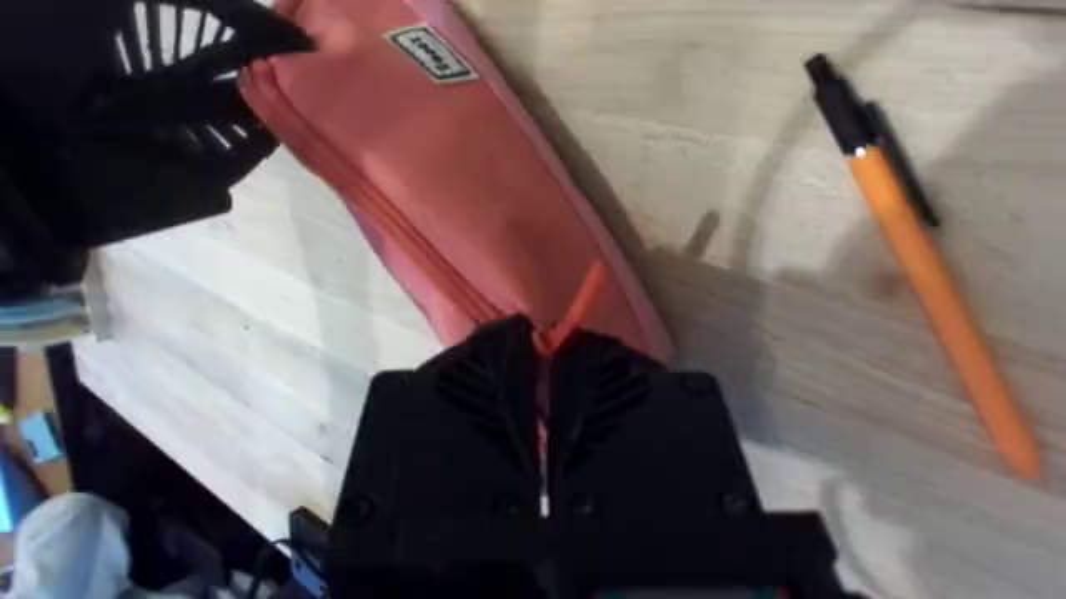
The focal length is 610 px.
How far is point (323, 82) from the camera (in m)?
0.219
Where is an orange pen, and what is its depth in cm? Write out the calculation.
Position in the image: (925, 273)
Edge pixels: (823, 55), (1034, 476)
Size in pixels = sqrt((1034 - 823)**2 + (476 - 55)**2) = 471 px
Actual size ~ 14.7 cm
Distance = focal length * actual size / size in pixels = 610 * 14.7 / 471 = 19.0 cm
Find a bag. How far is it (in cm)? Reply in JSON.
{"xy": [450, 175], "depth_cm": 21.2}
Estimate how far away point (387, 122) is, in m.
0.215
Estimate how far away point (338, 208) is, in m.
0.362
